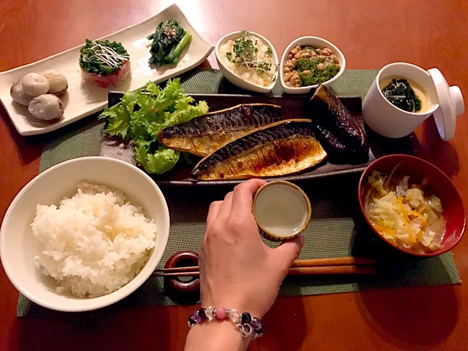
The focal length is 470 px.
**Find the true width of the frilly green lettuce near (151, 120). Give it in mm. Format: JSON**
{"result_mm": 92}

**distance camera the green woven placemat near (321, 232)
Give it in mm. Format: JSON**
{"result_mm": 487}

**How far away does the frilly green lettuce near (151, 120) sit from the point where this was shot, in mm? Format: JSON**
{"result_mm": 521}

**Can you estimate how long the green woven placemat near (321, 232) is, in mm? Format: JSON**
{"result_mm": 439}

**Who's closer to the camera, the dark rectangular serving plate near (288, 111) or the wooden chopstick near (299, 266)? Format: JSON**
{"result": "wooden chopstick"}

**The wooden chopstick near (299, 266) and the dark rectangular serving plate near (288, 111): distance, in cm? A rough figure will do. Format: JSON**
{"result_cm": 20}

